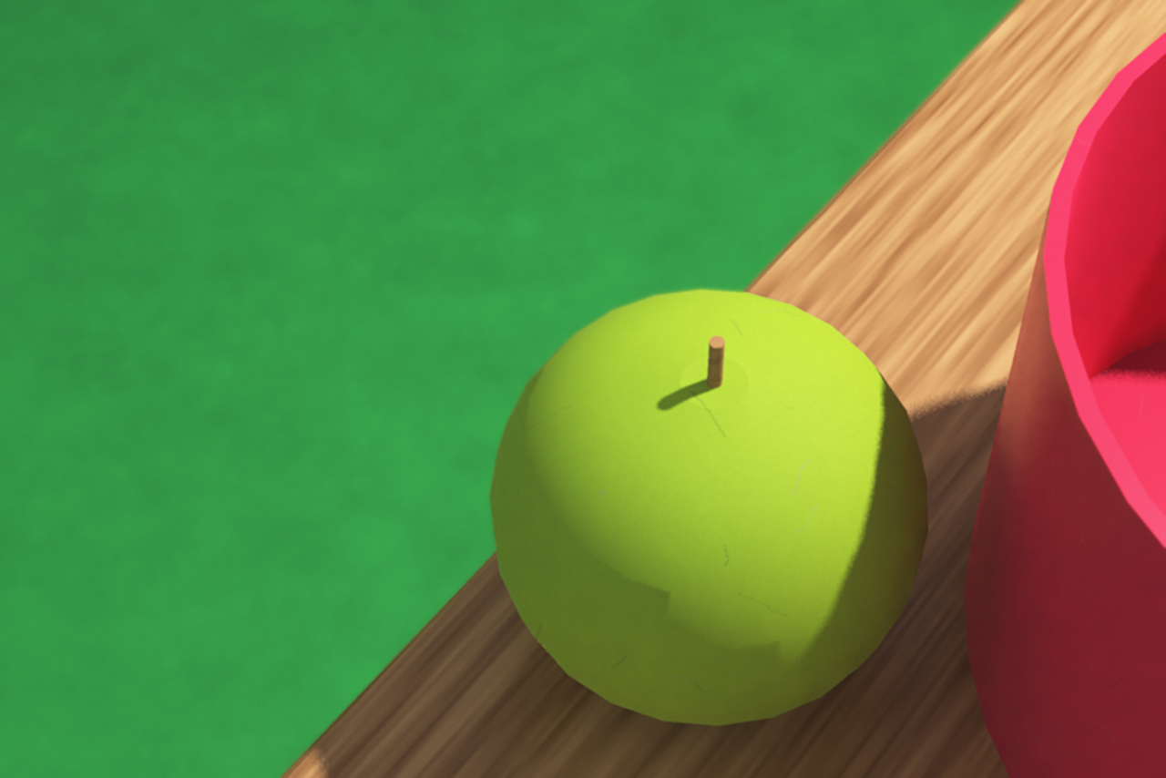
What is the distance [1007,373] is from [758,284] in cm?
5.7

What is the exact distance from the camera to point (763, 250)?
4.387 feet

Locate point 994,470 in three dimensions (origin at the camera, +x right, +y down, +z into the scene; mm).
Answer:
(71, 14, 296)

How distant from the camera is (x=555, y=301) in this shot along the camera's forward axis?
1.310 meters

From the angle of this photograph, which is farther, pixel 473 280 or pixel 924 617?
pixel 473 280

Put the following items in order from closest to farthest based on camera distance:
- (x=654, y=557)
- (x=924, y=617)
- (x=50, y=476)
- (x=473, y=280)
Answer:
(x=654, y=557) < (x=924, y=617) < (x=50, y=476) < (x=473, y=280)

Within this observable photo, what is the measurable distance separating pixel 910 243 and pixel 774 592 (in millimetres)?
143

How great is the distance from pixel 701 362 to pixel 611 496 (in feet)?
0.088

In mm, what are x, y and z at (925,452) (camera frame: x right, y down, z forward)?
(70, 13, 350)

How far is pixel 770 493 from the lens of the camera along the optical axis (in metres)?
0.265

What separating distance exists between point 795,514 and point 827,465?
1.0cm

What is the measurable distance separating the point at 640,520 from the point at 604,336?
0.037 m

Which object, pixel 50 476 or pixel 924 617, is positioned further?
pixel 50 476

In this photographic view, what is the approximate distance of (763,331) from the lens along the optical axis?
282 millimetres

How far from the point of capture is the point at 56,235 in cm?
136.5

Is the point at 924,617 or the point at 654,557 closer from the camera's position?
the point at 654,557

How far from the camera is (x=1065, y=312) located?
0.248 m

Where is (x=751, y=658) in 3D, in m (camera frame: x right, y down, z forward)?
(0.027, 0.043, 0.271)

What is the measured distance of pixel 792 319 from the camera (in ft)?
0.946

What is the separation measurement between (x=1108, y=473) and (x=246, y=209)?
3.958ft

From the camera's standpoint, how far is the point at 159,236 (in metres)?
1.362

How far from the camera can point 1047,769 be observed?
0.287 meters

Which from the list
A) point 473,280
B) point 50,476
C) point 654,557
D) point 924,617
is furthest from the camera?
point 473,280
